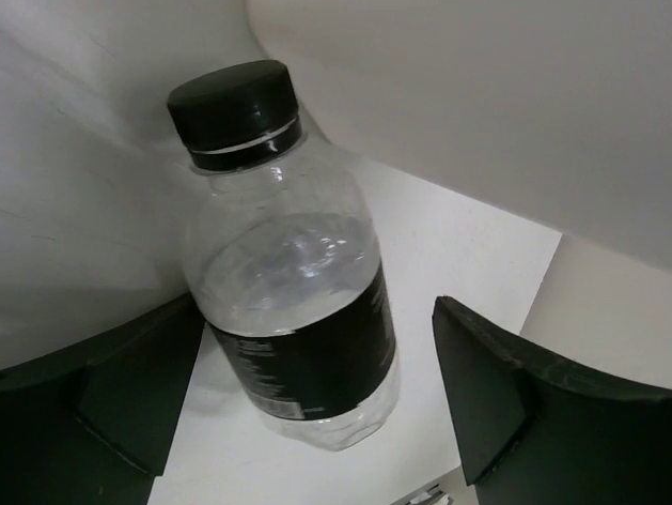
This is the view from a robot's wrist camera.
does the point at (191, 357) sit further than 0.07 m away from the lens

yes

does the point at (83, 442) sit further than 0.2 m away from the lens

no

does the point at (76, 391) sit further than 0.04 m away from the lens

yes

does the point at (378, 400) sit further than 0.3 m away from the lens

no

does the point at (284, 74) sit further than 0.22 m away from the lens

no

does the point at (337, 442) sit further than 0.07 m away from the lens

yes

